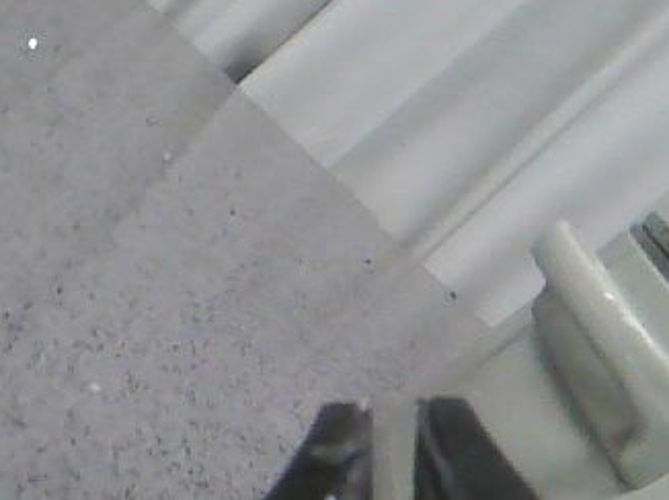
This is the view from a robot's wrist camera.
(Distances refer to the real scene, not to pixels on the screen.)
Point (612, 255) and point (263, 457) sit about 13.5 cm from each other.
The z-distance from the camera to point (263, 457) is 33.7 cm.
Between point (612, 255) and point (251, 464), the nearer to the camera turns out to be point (612, 255).
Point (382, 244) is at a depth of 65.9 cm.
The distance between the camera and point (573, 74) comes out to 66.6 cm.
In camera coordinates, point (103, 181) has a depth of 39.5 cm.
